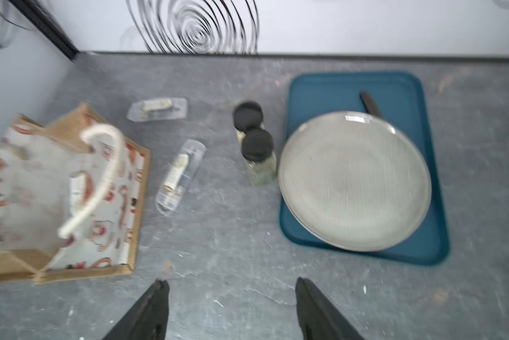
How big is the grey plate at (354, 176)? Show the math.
True size ≈ 20.1 cm
Edge pixels: (317, 237), (391, 125)
Size in pixels = sqrt((391 - 317)^2 + (237 - 125)^2) = 134 px
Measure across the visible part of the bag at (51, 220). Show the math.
True size ≈ 20.9 cm
Edge pixels: (50, 123), (53, 280)
Size in pixels = sqrt((53 - 50)^2 + (280 - 123)^2) = 157 px
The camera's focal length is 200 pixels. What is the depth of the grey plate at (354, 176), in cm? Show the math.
Distance from the camera = focal length * true size / size in pixels = 200 * 20.1 / 134 = 30.0 cm
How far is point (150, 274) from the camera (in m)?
0.331
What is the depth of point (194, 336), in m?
0.289
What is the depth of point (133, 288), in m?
0.329
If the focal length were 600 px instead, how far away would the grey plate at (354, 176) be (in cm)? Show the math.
Distance from the camera = focal length * true size / size in pixels = 600 * 20.1 / 134 = 90.0 cm
